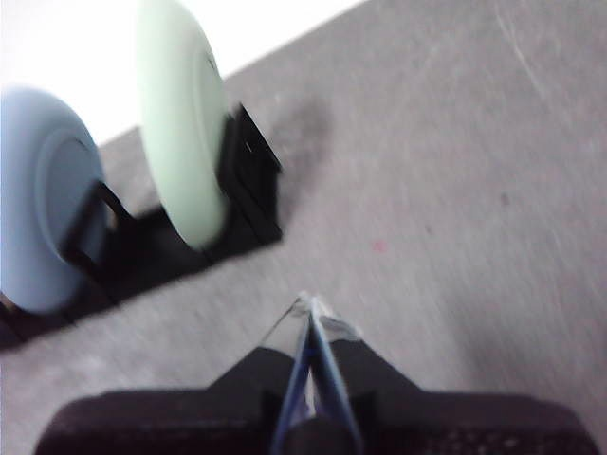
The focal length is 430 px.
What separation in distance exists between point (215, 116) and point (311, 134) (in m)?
0.149

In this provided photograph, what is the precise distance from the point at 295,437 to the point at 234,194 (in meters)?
0.264

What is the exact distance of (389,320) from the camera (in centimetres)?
26.8

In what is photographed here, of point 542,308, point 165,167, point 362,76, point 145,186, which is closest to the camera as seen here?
point 542,308

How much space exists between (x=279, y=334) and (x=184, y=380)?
241 millimetres

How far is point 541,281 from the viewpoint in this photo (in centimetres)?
24.1

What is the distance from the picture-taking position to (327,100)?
51.6 cm

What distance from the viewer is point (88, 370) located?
37.0cm

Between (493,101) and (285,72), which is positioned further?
(285,72)

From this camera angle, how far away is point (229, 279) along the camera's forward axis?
0.369 m

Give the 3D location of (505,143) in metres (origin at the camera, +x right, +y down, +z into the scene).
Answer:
(0.148, -0.063, 0.327)

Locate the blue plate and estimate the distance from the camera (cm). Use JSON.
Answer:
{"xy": [43, 199], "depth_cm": 35.0}

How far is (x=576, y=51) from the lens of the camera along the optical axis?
0.363m

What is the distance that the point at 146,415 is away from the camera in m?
0.053

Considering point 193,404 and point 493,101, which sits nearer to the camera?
point 193,404

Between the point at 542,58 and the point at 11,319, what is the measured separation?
570 mm

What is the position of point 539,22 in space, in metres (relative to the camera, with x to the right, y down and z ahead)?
(0.224, -0.201, 0.422)

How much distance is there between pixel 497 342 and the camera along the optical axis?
0.751 ft
